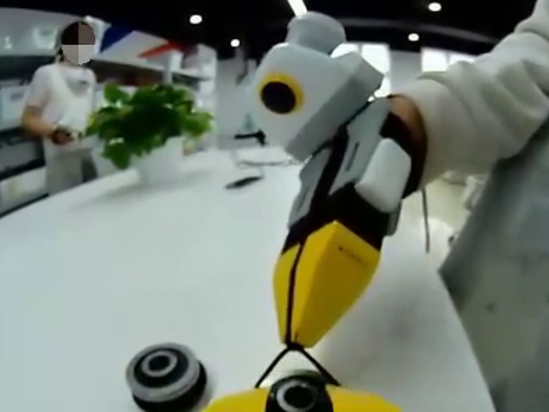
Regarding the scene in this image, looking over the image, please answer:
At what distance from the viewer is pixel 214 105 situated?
184.63 inches

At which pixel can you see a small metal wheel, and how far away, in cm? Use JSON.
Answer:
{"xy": [299, 402], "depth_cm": 11.1}

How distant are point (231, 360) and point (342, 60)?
0.188 metres

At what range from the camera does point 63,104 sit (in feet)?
3.747

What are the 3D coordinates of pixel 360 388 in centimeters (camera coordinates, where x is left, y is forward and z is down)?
(-4.5, 13.1, 9.5)

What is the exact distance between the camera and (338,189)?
132mm

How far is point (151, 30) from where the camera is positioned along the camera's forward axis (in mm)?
3374

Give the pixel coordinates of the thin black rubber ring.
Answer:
(293,360)

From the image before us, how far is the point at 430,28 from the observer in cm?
350.0

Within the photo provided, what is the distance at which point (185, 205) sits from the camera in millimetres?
540

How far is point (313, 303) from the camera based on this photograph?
106 mm

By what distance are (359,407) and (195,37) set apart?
520.3 cm

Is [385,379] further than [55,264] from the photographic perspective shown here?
No

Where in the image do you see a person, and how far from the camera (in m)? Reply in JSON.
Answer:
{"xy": [66, 103], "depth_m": 1.156}

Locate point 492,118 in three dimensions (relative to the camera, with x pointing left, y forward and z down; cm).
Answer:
(-17.2, 18.7, -7.9)

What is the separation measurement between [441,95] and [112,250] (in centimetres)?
39.8

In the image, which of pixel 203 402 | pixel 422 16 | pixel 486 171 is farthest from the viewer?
pixel 422 16

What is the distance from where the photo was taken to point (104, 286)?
254mm

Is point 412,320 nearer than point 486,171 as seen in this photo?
Yes

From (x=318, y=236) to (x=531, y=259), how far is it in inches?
7.43
